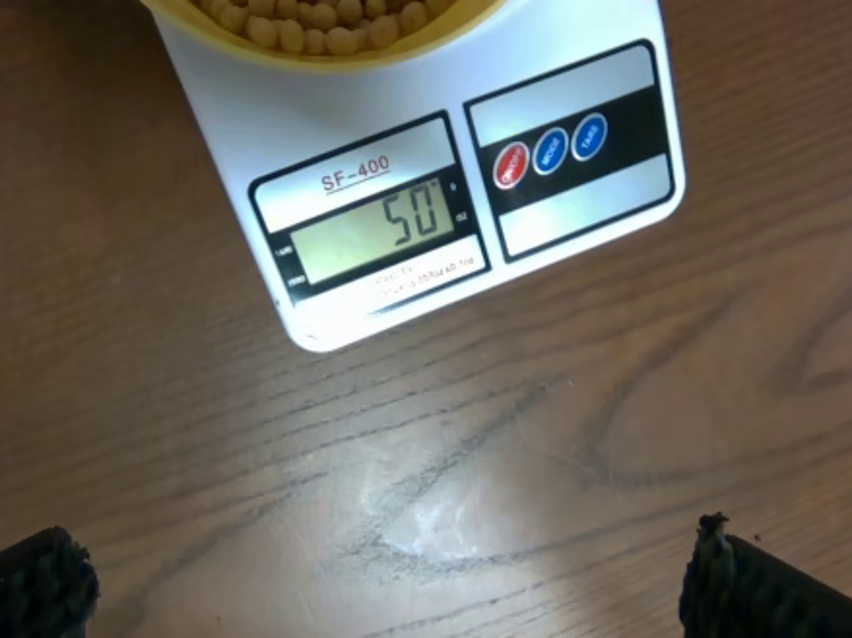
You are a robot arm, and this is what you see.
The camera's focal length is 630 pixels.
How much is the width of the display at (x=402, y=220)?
Roughly 2 centimeters
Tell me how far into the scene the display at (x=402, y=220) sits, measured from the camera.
Roughly 21 centimeters
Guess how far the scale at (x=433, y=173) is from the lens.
Roughly 20 centimeters
